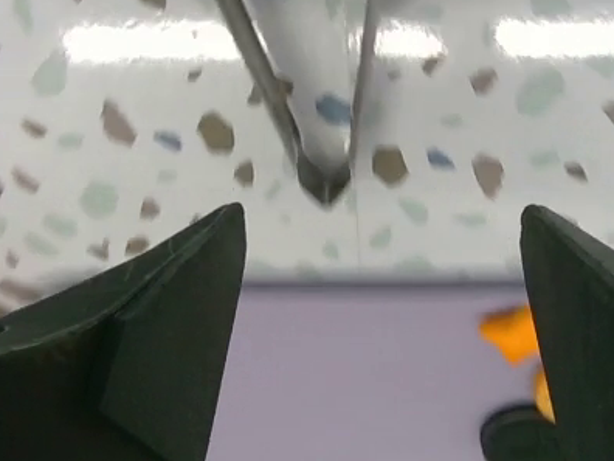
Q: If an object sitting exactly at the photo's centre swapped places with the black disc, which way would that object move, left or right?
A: right
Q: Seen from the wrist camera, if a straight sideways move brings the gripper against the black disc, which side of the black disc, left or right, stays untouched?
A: right
